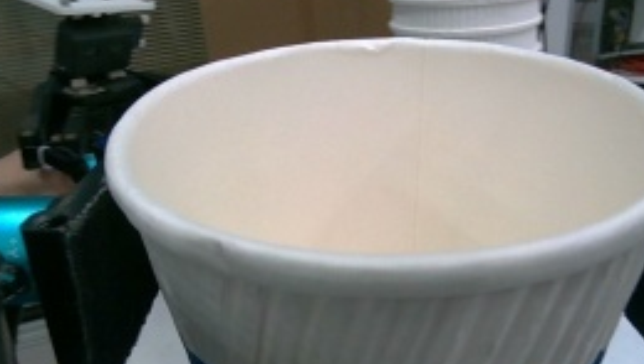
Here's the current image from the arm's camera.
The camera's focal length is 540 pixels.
Quick one: depth of the spot at pixel column 506, row 149, in cm? A rough figure will do. Digits only.
11
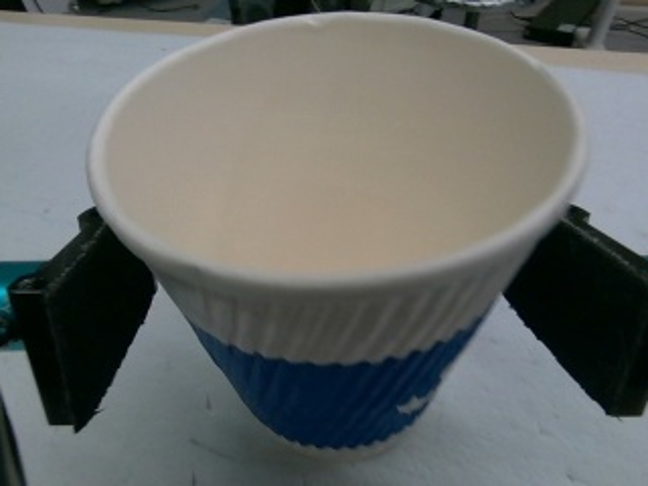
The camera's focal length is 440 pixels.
Quick one: depth of the spot at pixel column 104, row 86, in cm? A rough figure will do. Digits only.
28
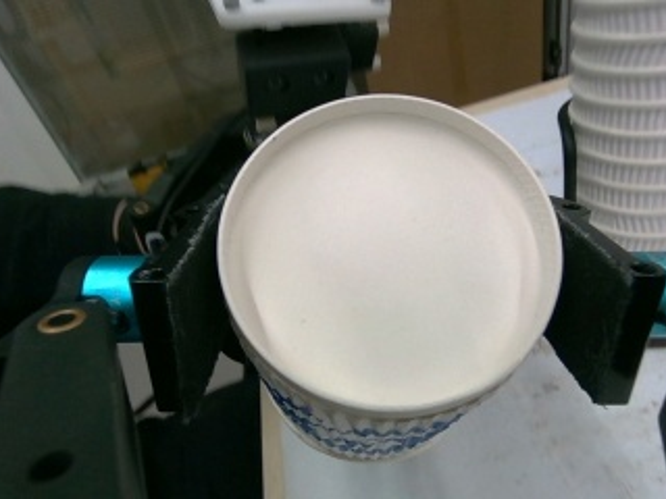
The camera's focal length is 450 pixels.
Quick one: depth of the cup near column 390, row 258, in cm? A rough figure will do. Digits only.
9
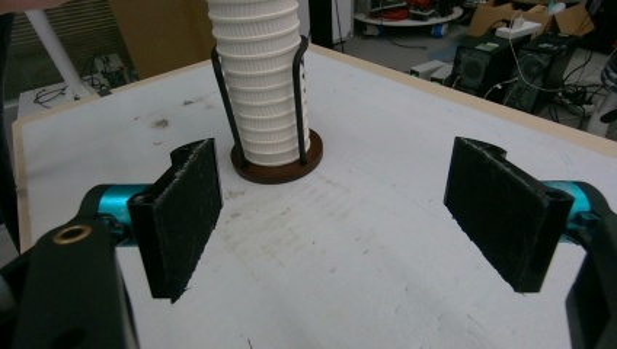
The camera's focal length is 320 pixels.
Quick one: depth of the holder near column 280, row 173, in cm? A rough figure will do. Digits only.
33
